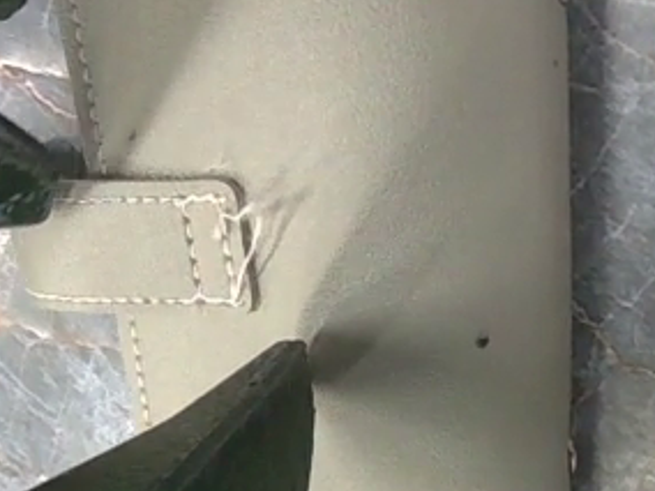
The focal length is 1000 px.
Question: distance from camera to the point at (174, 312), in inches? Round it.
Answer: ~6 inches

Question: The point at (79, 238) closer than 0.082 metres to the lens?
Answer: no

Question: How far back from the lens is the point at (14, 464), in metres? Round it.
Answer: ~0.24 metres

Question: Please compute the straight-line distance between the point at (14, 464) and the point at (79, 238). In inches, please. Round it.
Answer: ~4 inches

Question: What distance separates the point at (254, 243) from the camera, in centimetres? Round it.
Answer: ~15 centimetres

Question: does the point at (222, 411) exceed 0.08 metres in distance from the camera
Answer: yes

